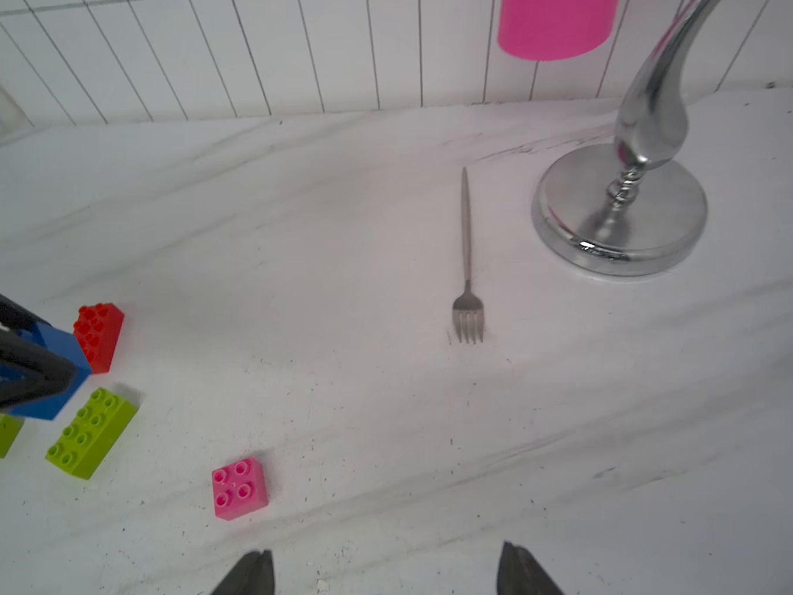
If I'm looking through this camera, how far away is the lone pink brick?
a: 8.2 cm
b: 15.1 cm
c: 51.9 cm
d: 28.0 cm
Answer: d
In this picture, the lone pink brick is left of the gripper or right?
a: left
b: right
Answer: a
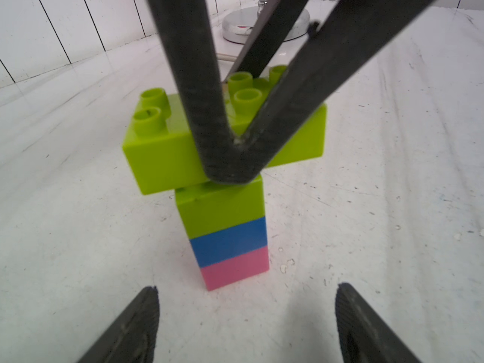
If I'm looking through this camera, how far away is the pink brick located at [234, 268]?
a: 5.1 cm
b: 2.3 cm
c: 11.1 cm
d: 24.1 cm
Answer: c
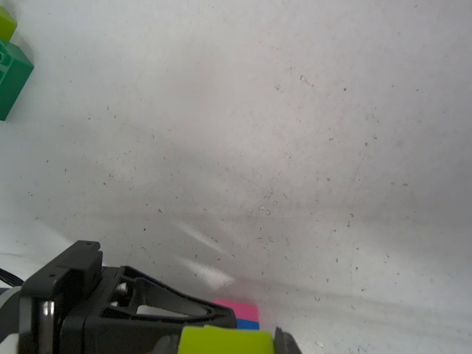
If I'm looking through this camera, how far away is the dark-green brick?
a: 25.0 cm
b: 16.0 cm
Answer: a
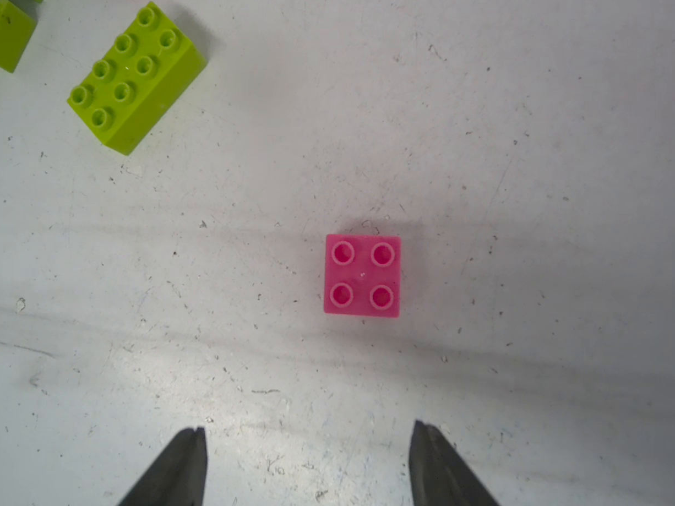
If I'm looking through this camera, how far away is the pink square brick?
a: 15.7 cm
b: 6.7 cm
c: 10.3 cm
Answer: a
